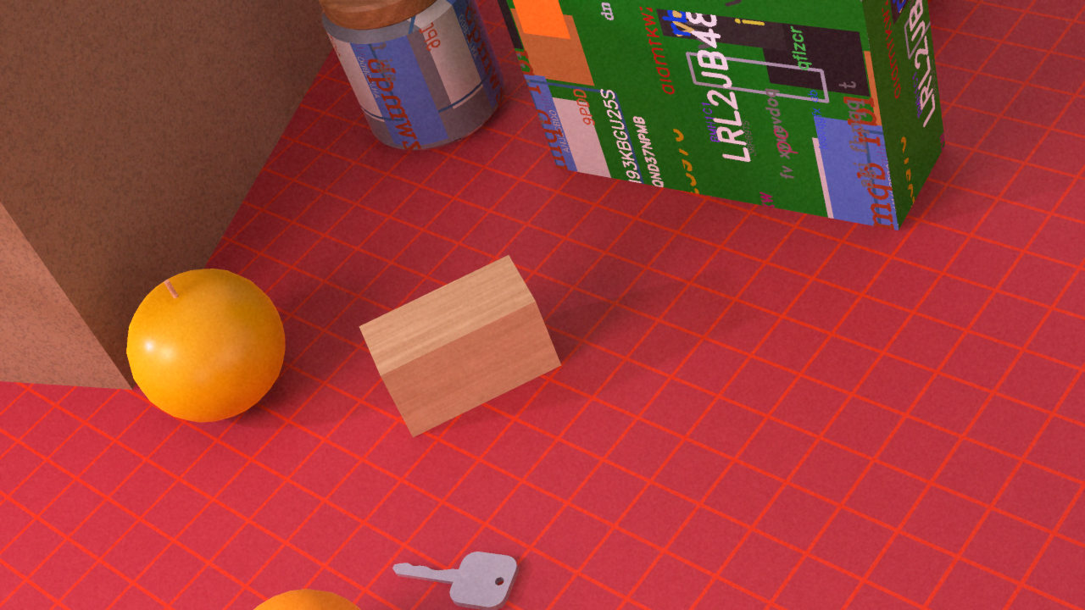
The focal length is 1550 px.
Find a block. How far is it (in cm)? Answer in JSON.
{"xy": [460, 346], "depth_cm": 69.6}
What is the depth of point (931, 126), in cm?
73.3
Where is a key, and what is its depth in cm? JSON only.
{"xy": [471, 579], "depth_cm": 65.0}
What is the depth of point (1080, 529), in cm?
59.1
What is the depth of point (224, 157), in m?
0.86
